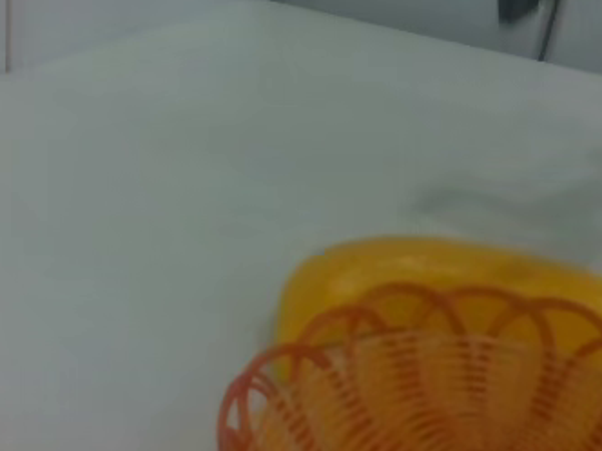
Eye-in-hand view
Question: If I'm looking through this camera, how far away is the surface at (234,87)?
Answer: about 800 mm

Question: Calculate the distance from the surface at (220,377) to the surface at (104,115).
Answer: about 314 mm

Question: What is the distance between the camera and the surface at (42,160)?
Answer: about 631 mm

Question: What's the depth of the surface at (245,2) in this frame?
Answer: about 1043 mm

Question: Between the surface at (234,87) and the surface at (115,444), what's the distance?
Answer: about 444 mm

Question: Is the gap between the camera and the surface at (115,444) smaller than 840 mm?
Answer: yes

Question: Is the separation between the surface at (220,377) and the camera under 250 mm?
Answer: no

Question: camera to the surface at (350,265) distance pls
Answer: about 471 mm

